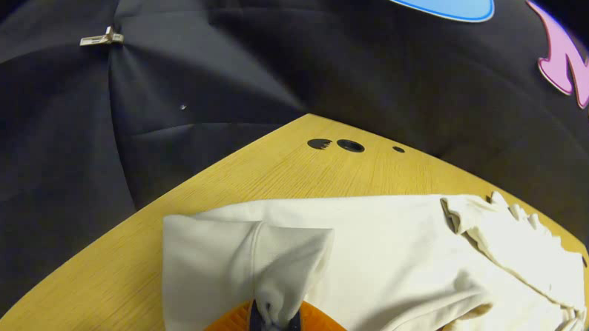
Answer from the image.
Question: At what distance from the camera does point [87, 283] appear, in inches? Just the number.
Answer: 4.4

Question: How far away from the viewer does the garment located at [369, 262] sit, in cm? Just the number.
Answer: 18.7

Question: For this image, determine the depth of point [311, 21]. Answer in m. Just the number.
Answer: 0.393

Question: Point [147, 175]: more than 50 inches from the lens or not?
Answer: No.

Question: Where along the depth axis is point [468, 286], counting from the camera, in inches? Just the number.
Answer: 5.9

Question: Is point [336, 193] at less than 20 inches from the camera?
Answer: Yes.

